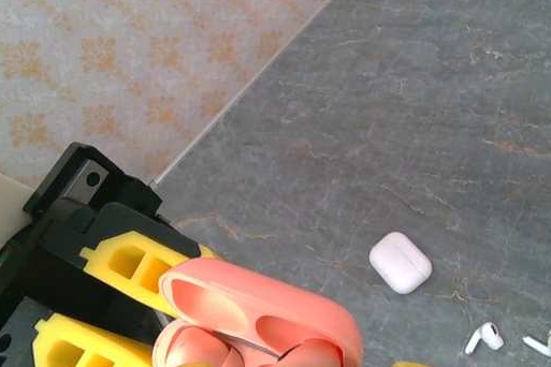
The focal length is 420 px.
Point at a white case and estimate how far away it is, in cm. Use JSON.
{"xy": [401, 262], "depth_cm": 40.0}
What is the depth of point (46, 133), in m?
0.600
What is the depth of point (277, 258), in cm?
49.3
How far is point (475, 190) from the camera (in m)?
0.418
